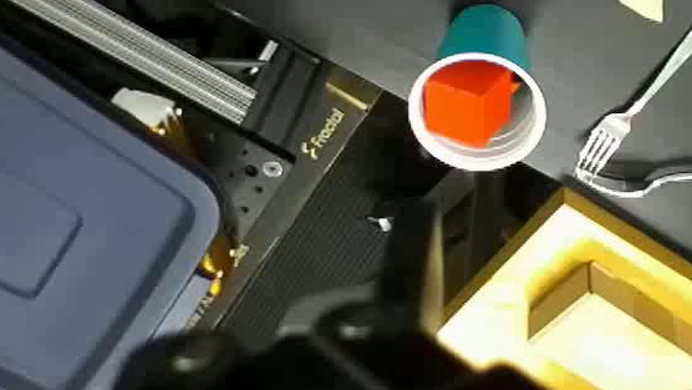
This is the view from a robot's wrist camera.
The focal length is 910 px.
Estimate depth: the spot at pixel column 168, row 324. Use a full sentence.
Measured from the camera, the spot at pixel column 168, row 324 is 74 centimetres away.
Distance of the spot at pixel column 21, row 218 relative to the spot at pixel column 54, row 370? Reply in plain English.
Straight-line distance, the spot at pixel column 54, row 370 to the spot at pixel column 21, row 218: 13 centimetres.
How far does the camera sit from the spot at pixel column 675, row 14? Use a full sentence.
The spot at pixel column 675, row 14 sits 69 centimetres from the camera.
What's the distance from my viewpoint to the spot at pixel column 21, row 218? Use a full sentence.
The spot at pixel column 21, row 218 appears at a camera distance of 72 centimetres.
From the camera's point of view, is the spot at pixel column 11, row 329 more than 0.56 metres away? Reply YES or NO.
YES
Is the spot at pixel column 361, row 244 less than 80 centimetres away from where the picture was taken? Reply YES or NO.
NO
